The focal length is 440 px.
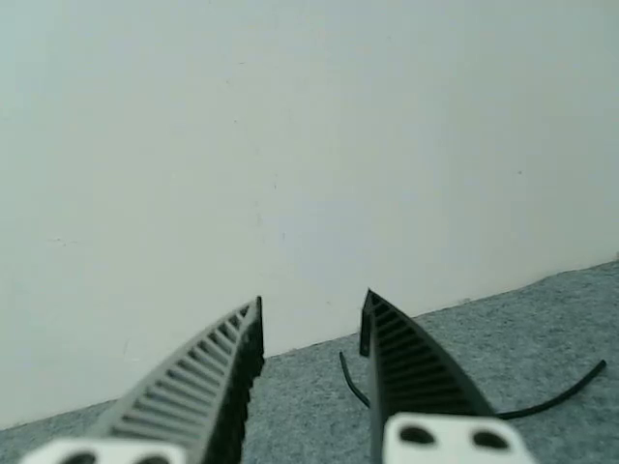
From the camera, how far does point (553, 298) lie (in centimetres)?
45.6

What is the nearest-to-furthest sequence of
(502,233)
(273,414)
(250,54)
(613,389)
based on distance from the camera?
(613,389)
(273,414)
(250,54)
(502,233)

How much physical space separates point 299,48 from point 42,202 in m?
0.282

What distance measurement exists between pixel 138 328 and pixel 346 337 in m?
0.215

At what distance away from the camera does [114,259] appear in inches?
16.87

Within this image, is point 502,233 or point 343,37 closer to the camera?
point 343,37

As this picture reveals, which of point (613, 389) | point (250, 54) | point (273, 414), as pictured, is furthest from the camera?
point (250, 54)

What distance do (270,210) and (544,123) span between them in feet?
0.976

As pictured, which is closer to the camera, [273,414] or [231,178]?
[273,414]

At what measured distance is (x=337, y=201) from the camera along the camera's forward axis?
44.6 centimetres

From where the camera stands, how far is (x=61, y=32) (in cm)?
38.9

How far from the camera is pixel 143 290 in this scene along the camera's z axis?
1.436 ft

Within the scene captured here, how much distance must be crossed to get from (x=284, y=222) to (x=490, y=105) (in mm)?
241

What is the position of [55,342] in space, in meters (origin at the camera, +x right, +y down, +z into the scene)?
(-0.250, 0.110, 0.436)

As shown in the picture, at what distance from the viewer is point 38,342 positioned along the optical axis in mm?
434

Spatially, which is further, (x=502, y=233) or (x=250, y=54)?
(x=502, y=233)

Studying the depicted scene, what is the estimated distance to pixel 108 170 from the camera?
1.357 feet

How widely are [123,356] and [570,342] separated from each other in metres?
0.420

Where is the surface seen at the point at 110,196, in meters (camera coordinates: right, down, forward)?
(-0.187, -0.034, 0.418)

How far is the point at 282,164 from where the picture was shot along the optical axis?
43.3 cm

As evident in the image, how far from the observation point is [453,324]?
45.0cm

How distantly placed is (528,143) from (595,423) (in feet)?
0.921

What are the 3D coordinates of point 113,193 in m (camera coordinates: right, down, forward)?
(-0.185, -0.037, 0.418)
